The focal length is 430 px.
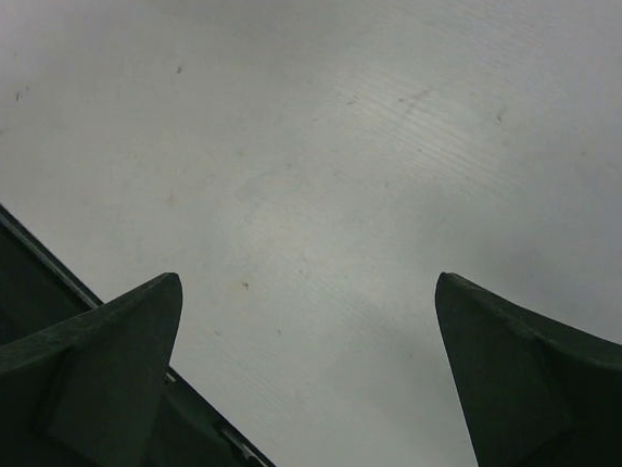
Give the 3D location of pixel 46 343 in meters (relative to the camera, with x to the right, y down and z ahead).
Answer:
(-0.053, 0.022, 0.086)

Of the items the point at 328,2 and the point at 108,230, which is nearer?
the point at 328,2

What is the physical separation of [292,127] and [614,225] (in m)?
0.223

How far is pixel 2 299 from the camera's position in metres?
0.451

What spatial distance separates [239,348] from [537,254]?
0.764 feet

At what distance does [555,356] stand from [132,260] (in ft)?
1.223

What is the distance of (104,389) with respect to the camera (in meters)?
0.095

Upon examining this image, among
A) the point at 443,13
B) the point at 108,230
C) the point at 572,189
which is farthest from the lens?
the point at 108,230

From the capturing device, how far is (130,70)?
0.379 meters

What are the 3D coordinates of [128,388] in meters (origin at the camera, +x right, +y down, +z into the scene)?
(-0.045, 0.038, 0.106)

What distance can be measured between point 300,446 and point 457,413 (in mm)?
125

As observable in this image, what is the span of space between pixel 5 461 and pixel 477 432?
0.343 feet

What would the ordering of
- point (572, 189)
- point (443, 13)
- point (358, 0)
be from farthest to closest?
point (358, 0) > point (443, 13) > point (572, 189)

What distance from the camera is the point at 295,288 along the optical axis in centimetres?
33.0

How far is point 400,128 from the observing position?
0.973ft

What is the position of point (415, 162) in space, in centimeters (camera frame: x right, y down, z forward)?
(7.2, -4.9, 29.4)

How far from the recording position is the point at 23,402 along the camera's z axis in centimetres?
6.8

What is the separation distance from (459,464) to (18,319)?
0.439 metres

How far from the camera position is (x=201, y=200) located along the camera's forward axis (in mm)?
358

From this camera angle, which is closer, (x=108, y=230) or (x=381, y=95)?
(x=381, y=95)

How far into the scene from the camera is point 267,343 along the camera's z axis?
341 millimetres

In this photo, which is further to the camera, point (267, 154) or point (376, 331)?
point (267, 154)

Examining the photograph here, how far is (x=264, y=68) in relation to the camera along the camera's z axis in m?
0.332
